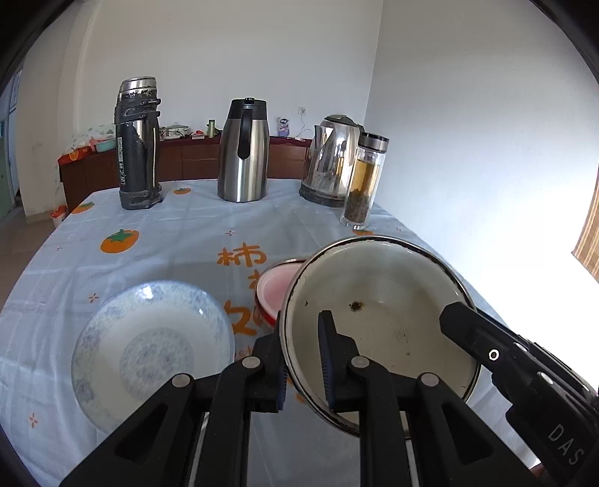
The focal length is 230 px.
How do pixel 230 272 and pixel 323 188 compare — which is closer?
pixel 230 272

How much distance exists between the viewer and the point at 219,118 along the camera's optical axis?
79.11 inches

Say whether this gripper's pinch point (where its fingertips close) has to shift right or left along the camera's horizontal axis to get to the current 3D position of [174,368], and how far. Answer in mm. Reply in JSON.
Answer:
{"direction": "left", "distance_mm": 115}

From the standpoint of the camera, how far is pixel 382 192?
2.309m

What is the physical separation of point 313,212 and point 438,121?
1743 millimetres

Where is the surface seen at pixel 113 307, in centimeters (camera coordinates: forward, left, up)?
(18.7, 20.8, -5.5)

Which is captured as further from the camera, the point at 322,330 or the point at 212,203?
the point at 212,203

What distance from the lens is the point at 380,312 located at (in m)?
0.139

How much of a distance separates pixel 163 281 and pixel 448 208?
1.879m

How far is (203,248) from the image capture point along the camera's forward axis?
36.9cm

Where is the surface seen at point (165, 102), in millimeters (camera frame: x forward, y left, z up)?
(1696, 1449, 1647)

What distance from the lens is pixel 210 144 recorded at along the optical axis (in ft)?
6.024

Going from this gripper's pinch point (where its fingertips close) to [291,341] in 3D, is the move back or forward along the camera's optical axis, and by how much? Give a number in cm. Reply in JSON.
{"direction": "back", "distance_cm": 4.3}

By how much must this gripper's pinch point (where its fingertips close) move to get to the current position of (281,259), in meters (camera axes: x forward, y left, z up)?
(0.245, 0.034, 0.033)

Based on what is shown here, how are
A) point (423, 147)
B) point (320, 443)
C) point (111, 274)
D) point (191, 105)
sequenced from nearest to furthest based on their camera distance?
point (320, 443) < point (111, 274) < point (423, 147) < point (191, 105)

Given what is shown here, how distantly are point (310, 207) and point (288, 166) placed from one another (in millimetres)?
1791

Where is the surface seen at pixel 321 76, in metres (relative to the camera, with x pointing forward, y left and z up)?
(1.995, -0.221, 2.036)

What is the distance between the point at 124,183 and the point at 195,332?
1.529 ft

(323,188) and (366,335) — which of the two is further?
(323,188)

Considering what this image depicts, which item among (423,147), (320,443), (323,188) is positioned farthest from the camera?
(423,147)

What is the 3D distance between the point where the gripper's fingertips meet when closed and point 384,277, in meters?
0.056

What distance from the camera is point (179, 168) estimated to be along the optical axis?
1.857 meters

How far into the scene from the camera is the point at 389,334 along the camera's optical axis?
134 millimetres

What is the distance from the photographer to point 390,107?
1.935m

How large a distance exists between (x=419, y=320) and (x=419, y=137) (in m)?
2.143

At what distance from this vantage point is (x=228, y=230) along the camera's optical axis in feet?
1.398

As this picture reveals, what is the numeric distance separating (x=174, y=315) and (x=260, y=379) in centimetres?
18.6
